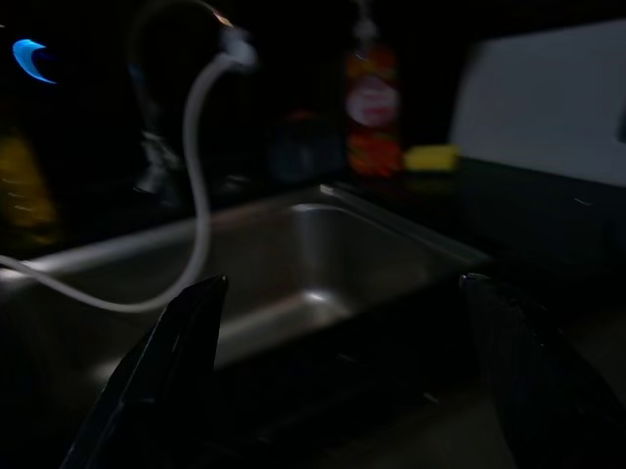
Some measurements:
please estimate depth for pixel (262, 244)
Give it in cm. roughly 66.4 centimeters
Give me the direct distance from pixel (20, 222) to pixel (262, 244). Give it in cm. roughly 35.3 centimeters
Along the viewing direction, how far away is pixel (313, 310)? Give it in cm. roughly 68.1 centimeters
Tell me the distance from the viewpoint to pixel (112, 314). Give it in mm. roughly 584 millimeters
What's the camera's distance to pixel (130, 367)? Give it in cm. roughly 7.0 centimeters
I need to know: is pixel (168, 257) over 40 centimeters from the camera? yep
